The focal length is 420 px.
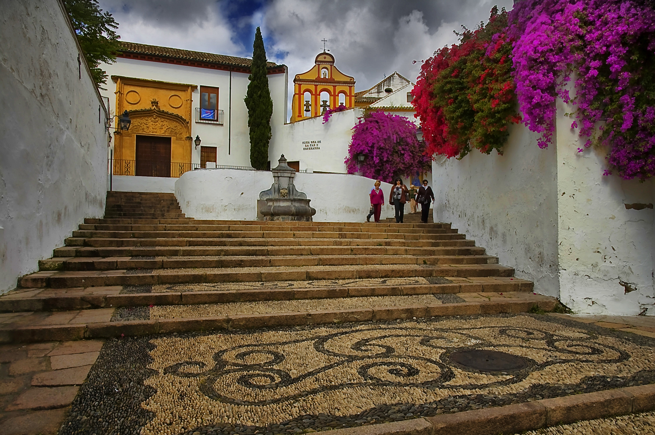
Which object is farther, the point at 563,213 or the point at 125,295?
the point at 563,213

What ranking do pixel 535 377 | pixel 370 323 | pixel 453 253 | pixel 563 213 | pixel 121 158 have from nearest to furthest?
pixel 535 377
pixel 370 323
pixel 563 213
pixel 453 253
pixel 121 158

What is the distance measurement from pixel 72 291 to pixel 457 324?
4.39 meters

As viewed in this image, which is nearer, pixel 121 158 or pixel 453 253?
pixel 453 253

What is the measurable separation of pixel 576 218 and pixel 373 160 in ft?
51.4

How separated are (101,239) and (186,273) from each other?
2.29 meters

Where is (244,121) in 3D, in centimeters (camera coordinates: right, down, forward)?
(-462, -531, 2347)

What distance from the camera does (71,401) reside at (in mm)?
2564

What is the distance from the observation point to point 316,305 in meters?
5.04

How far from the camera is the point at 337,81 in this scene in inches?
1019

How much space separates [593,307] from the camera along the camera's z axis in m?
5.68

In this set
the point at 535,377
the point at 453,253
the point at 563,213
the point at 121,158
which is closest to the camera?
the point at 535,377

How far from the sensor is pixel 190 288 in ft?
17.2

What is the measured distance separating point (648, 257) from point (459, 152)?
136 inches

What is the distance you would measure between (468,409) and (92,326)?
3.31 m

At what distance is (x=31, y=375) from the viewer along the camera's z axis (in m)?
2.95

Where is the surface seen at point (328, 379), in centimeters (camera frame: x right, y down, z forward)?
(1, 115, 300)

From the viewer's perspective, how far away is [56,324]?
3914 mm

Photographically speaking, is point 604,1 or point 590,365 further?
point 604,1

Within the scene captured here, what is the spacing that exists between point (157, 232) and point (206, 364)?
5.16 metres

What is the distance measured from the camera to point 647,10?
469cm

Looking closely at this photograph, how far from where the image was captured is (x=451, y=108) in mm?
7000

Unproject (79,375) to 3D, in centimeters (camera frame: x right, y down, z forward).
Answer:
(-176, 112, 299)
